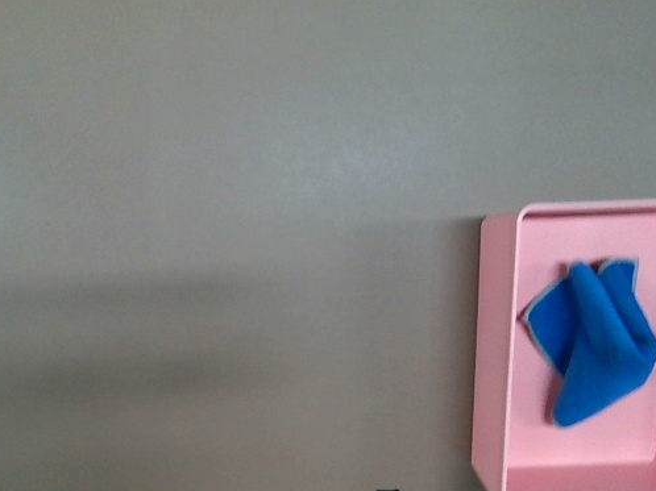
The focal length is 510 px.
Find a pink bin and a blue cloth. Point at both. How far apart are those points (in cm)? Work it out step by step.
Pink bin: pixel (494, 392), depth ≈ 53.1 cm
Blue cloth: pixel (594, 342), depth ≈ 54.0 cm
Difference across the image ≈ 12.4 cm
Depth difference = 54.0 - 53.1 = 0.9 cm
Total distance = √(difference across the image² + depth difference²) = √(12.4² + 0.9²) = 12.4 cm
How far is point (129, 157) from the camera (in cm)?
54.6
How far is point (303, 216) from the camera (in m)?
0.557
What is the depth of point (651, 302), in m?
0.580
